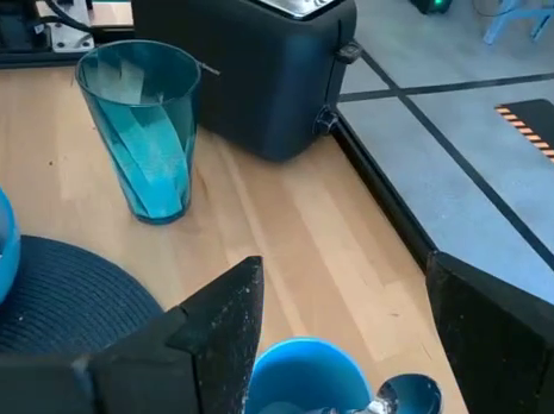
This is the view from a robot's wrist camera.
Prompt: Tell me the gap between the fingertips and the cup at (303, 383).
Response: 19.2 cm.

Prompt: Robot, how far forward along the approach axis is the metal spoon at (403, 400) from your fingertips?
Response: 5.7 cm.

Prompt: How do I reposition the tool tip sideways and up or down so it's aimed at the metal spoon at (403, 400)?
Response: Right 4.2 cm / down 10.7 cm.

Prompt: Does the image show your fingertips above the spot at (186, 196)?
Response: No.

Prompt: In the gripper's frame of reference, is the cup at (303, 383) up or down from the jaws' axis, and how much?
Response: Down 15.3 cm.

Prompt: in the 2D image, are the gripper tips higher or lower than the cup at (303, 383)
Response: Higher.

